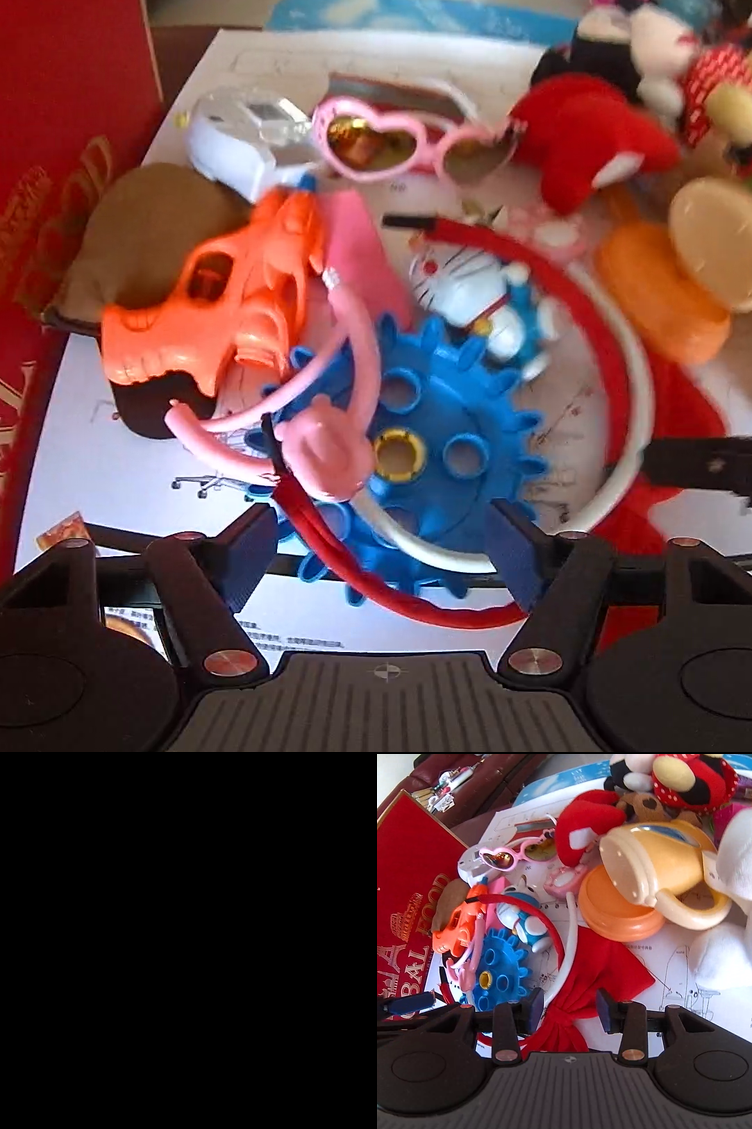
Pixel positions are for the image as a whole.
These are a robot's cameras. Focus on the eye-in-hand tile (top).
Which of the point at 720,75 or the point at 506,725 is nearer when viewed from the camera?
the point at 506,725

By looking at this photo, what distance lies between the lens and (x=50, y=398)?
22.7 centimetres

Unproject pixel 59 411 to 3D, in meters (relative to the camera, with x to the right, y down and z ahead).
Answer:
(-0.159, 0.016, 0.225)

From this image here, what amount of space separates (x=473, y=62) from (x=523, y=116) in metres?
0.143

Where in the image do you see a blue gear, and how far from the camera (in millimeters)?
[432, 444], 217 millimeters

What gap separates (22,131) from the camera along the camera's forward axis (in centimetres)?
17.3

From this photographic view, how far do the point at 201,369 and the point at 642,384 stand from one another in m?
0.197

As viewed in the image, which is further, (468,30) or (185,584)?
(468,30)

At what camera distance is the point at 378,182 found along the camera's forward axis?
0.983 feet

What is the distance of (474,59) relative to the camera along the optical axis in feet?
1.222

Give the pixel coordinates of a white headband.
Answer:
(636, 402)

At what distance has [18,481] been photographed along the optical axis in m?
0.204

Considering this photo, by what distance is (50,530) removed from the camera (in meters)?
0.199

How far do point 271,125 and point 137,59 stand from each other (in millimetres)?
113

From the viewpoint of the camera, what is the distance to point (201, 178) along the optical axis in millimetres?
258

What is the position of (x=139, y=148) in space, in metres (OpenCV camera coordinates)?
(-0.158, -0.152, 0.296)

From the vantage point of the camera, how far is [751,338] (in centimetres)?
26.8

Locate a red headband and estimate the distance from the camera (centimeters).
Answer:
(580, 301), 22.2 centimeters

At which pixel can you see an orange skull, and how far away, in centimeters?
[209, 304], 22.2 centimeters

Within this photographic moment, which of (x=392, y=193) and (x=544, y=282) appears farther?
(x=392, y=193)

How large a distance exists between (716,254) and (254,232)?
22.6cm
